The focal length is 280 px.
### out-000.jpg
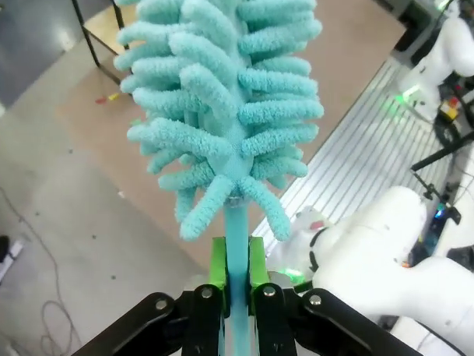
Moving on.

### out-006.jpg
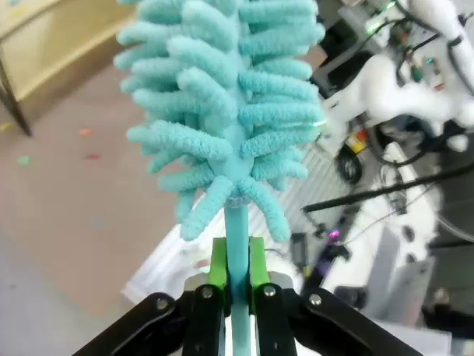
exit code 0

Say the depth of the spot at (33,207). About 501 millimeters
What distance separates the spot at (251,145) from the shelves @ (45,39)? About 578 millimeters
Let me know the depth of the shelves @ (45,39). About 430 millimeters
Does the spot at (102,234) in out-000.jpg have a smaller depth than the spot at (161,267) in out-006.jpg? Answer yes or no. No
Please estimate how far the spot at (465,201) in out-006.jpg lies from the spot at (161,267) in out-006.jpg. About 3206 millimeters
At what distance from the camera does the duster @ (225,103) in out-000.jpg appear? About 89 millimeters
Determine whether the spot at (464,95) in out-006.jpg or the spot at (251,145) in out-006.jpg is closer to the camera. The spot at (251,145) in out-006.jpg
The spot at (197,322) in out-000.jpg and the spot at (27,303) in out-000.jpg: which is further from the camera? The spot at (27,303) in out-000.jpg
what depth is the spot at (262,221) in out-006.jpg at About 920 millimeters
